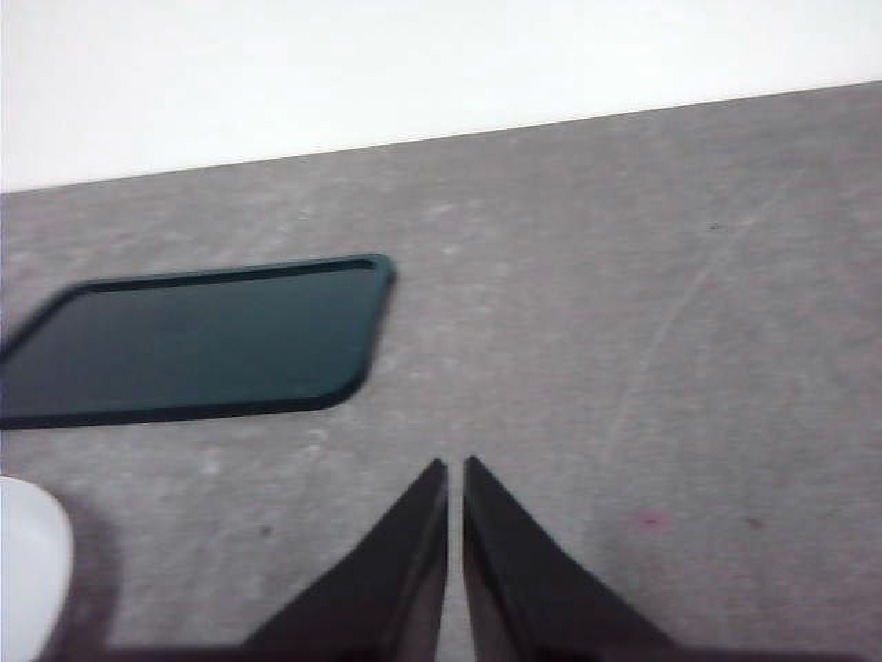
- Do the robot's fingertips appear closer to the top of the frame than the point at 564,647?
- yes
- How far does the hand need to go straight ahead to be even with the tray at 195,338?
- about 27 cm
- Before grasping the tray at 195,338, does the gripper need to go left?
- yes
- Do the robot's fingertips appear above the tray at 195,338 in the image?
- no
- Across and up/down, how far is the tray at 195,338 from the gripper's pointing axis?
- left by 17 cm, then down by 8 cm
